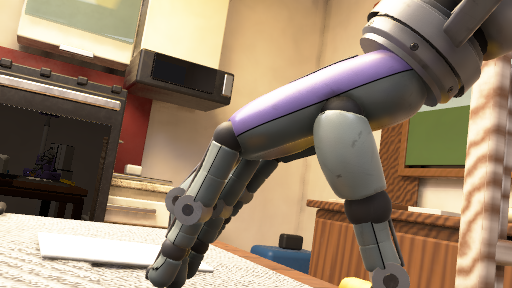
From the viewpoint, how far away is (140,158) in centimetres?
306.4

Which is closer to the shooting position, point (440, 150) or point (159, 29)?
point (440, 150)

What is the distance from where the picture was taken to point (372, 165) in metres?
0.202

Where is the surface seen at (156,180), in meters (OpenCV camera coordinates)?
(-0.609, 0.224, 2.688)

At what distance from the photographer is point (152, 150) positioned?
3.186 meters

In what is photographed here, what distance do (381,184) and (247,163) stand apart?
0.280 ft

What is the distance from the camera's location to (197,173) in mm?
233

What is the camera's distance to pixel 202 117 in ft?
11.083

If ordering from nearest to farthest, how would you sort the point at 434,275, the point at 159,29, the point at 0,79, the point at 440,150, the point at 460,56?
1. the point at 460,56
2. the point at 434,275
3. the point at 0,79
4. the point at 440,150
5. the point at 159,29

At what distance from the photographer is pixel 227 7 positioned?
3.264m

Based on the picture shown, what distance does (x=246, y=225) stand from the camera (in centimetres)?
351.3

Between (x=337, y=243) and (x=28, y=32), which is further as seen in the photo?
(x=28, y=32)

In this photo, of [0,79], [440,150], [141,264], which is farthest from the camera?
[440,150]

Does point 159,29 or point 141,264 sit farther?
point 159,29

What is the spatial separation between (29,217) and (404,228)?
139.4cm

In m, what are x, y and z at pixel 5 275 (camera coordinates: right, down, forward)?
(-0.214, 0.112, 0.375)

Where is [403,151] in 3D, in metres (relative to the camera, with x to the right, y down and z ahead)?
(0.916, 0.047, 2.725)

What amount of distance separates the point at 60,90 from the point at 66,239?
1.775 meters

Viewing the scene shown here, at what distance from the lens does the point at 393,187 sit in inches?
110.22

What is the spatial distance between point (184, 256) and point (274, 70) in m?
3.539

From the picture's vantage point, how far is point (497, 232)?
67.4 centimetres

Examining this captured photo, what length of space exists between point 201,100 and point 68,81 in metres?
0.831

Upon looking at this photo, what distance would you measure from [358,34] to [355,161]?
3.506 meters
